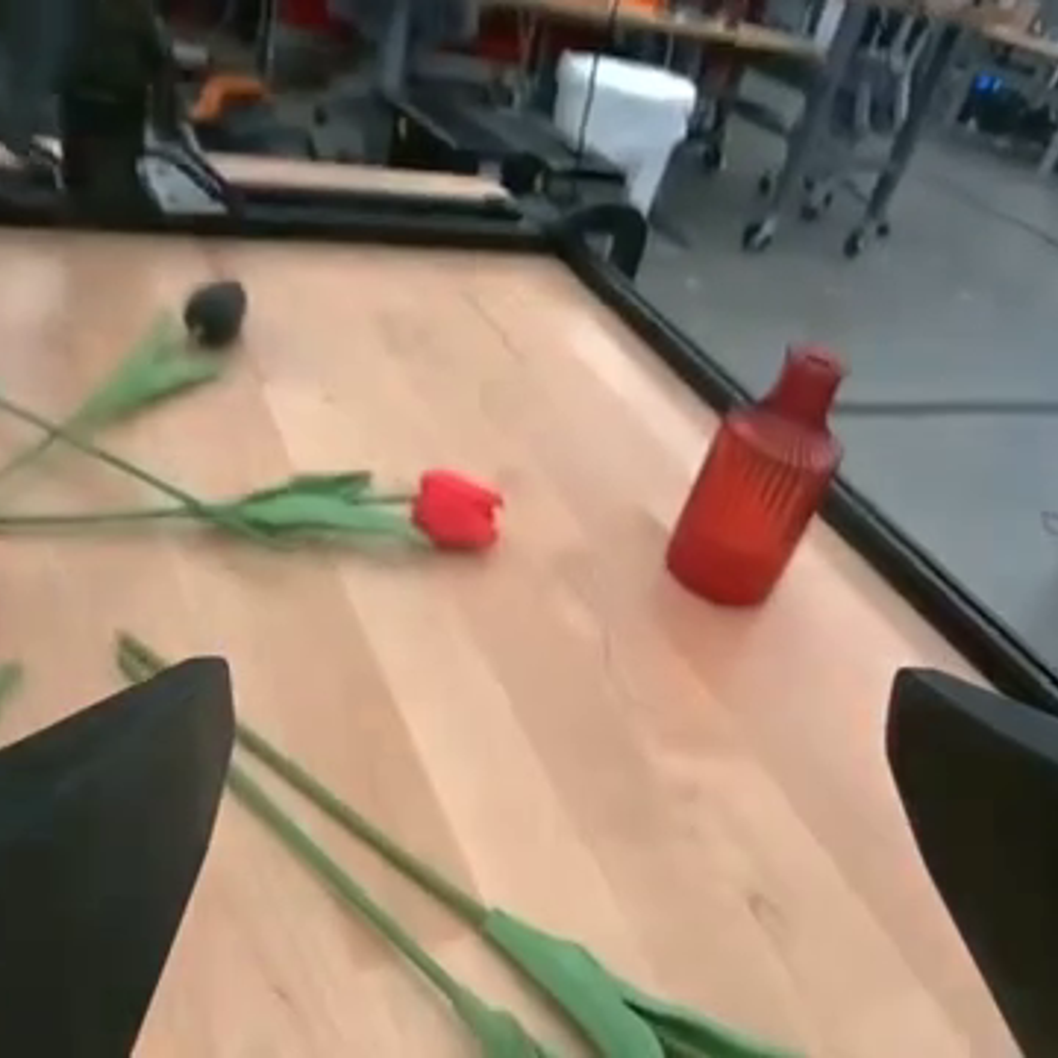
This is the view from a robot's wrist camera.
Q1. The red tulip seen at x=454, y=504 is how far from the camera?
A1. It's 1.5ft away.

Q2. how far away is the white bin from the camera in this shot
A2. The depth is 9.5ft.

